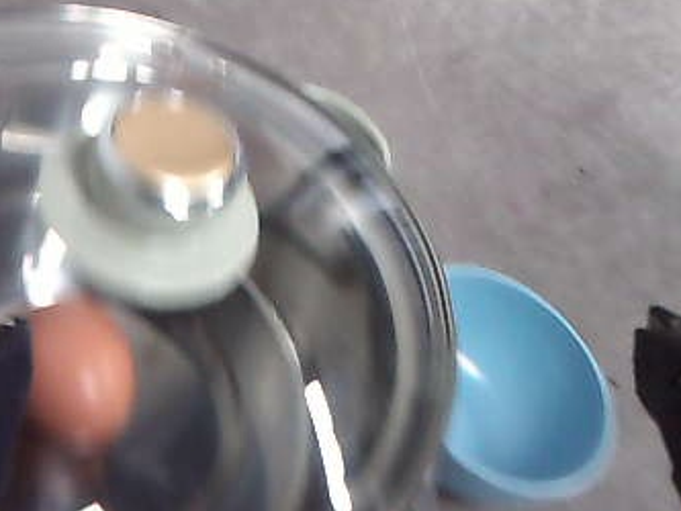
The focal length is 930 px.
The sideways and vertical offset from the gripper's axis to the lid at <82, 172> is 7.8cm to the left and 3.4cm down.
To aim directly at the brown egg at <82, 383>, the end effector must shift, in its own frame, down.
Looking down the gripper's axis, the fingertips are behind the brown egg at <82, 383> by 16.0cm.
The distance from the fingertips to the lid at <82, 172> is 17.4cm.
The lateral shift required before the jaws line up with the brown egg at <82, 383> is 8.8cm to the left.
